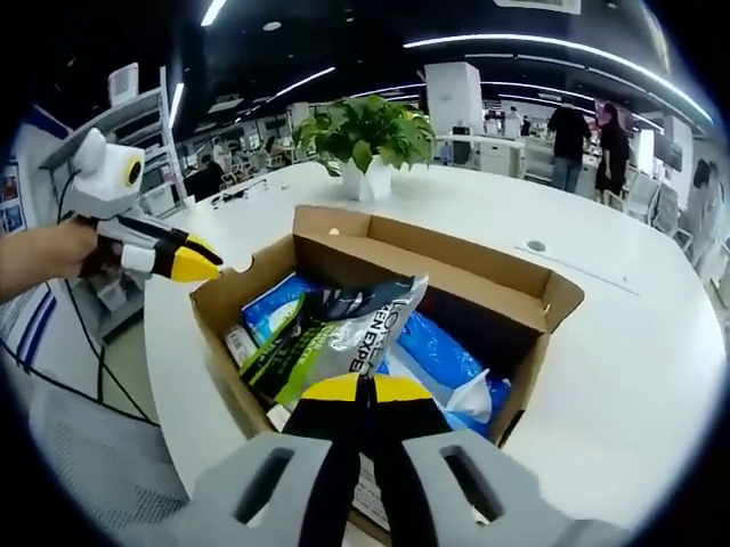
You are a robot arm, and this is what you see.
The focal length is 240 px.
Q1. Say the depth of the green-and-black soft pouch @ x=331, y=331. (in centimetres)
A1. It's roughly 14.7 centimetres from the lens.

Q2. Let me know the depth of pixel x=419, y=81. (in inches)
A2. That's 177.5 inches.

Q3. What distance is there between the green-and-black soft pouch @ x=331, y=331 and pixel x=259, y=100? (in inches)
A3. Looks like 275.4 inches.

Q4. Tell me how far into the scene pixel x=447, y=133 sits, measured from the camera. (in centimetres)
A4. The depth is 435.1 centimetres.

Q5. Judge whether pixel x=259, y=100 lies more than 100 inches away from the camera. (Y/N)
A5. Y.

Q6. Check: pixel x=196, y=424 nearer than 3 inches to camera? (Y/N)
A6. N.

